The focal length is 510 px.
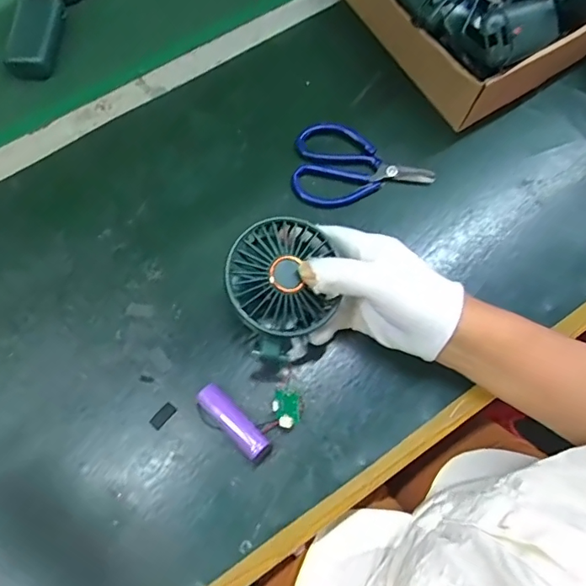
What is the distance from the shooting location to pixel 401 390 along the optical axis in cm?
42.5

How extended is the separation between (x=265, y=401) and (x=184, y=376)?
2.73 inches

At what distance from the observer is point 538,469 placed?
336 millimetres

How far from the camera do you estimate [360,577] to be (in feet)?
1.413

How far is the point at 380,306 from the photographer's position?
1.190 ft

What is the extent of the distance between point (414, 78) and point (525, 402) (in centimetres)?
32.2

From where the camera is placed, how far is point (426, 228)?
1.531 feet

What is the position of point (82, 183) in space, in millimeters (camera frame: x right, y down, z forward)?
(-191, -98, 461)

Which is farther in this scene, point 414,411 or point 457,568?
point 414,411

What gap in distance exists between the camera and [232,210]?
458mm

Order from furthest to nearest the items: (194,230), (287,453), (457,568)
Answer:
(194,230) > (287,453) > (457,568)

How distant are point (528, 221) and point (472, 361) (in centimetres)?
17.0

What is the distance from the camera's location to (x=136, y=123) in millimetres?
473

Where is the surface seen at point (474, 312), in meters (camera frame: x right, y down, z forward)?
(0.133, 0.015, 0.375)

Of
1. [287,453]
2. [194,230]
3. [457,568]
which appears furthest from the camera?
[194,230]

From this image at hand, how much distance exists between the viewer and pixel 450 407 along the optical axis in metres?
0.418

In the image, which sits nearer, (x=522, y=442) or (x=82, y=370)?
(x=82, y=370)

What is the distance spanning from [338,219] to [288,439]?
0.200 m

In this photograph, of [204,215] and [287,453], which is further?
[204,215]

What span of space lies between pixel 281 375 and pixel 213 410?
0.061 metres

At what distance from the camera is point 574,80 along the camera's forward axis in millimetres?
510

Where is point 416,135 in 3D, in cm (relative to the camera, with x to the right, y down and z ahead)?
(13.3, -17.0, 54.9)

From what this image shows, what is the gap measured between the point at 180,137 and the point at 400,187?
0.687 ft
